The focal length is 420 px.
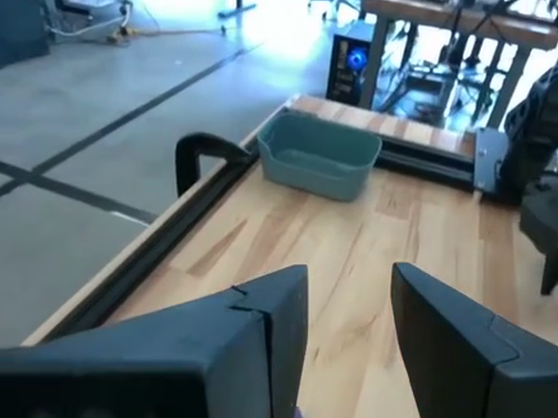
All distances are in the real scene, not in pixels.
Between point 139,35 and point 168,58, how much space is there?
2.072 feet

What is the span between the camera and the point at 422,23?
1659 millimetres

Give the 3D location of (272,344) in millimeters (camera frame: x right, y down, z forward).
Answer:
(-1, 22, 66)

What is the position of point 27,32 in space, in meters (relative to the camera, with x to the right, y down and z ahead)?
(-1.784, -1.256, 3.087)

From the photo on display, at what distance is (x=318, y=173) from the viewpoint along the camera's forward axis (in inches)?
20.50

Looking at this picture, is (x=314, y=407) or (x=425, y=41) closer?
(x=314, y=407)

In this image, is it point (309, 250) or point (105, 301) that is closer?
point (105, 301)

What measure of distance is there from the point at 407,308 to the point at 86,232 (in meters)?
1.815

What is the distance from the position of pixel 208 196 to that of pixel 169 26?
3.902 meters

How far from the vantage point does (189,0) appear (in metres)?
4.614

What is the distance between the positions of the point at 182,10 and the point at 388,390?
4.625 m

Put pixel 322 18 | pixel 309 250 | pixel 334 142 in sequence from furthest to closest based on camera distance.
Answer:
pixel 322 18, pixel 334 142, pixel 309 250

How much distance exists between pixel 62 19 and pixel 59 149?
2.004 meters

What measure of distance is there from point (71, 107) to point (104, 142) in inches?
20.82

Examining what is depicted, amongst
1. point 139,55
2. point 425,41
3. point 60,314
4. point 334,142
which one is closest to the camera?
point 60,314

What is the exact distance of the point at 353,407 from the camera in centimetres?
32.4

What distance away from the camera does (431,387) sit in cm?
7.7

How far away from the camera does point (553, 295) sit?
1.399 ft

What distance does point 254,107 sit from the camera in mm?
2756

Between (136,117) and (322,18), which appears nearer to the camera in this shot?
(136,117)

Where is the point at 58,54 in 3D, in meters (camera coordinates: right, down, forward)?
(-1.676, -1.179, 3.291)

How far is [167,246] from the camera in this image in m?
0.446

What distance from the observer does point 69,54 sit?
3285 millimetres
